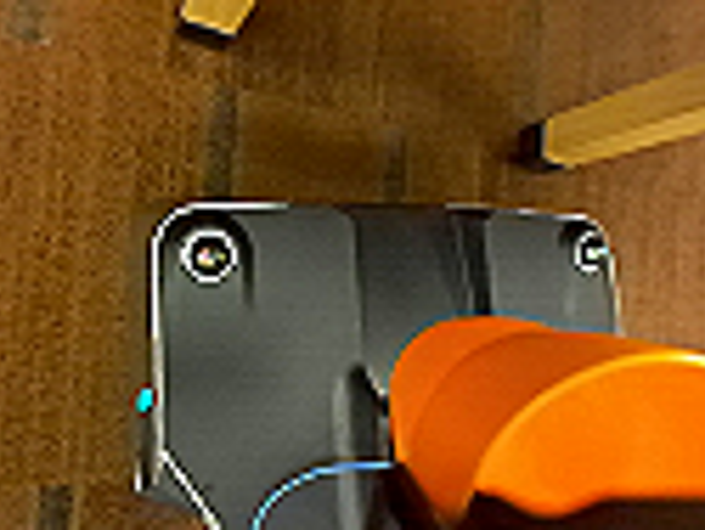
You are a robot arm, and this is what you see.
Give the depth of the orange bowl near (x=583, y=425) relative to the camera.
7.0 inches
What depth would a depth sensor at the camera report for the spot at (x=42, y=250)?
27.4 inches
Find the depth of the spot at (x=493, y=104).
41.1 inches
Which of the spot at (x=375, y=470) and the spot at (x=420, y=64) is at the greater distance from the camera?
the spot at (x=420, y=64)
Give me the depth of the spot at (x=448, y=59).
39.2 inches
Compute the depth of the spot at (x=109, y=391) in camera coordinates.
28.8 inches
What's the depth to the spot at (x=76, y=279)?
28.1 inches
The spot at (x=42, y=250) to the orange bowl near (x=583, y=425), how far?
28.9 inches
